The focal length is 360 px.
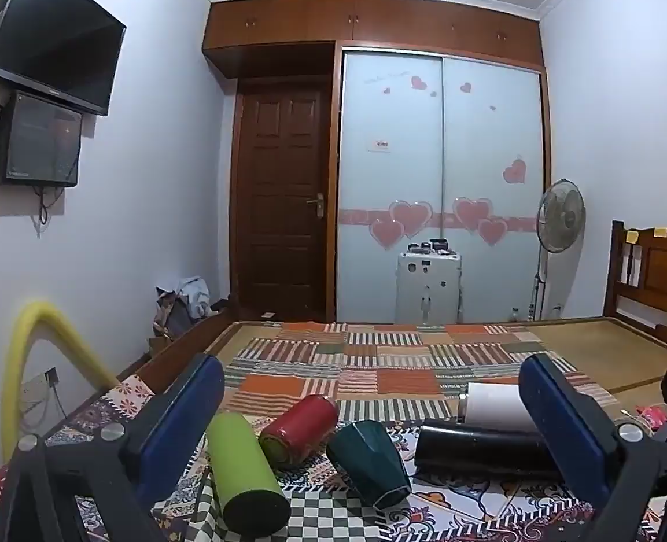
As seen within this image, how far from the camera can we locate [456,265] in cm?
191.8

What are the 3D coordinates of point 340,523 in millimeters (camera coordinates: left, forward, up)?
(1, 294, -254)

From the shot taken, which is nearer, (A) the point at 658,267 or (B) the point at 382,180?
(A) the point at 658,267

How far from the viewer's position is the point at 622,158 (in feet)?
4.41

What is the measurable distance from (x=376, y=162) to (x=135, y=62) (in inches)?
64.15

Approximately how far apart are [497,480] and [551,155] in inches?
98.40

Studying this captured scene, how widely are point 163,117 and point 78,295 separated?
46.69 inches

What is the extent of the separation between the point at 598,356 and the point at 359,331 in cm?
98.3

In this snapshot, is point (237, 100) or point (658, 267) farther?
point (237, 100)

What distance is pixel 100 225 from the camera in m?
1.38

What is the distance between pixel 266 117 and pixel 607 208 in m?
2.66

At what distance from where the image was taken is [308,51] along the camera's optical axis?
225.5 centimetres

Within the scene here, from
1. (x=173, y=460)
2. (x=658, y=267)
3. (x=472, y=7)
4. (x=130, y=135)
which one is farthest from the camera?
(x=472, y=7)

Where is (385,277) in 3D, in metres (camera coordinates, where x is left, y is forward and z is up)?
(-0.347, 2.364, -0.043)

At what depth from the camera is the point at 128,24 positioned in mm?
1231

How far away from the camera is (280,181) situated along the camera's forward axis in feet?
9.47

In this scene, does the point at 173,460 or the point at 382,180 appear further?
the point at 382,180

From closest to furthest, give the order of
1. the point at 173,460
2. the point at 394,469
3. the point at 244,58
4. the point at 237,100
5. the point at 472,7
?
1. the point at 173,460
2. the point at 394,469
3. the point at 472,7
4. the point at 244,58
5. the point at 237,100

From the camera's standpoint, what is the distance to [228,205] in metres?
2.95

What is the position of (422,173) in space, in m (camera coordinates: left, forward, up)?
(-0.583, 2.244, 0.644)

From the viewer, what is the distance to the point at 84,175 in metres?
1.22

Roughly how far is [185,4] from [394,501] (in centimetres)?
266.4

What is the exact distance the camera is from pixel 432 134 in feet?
7.20
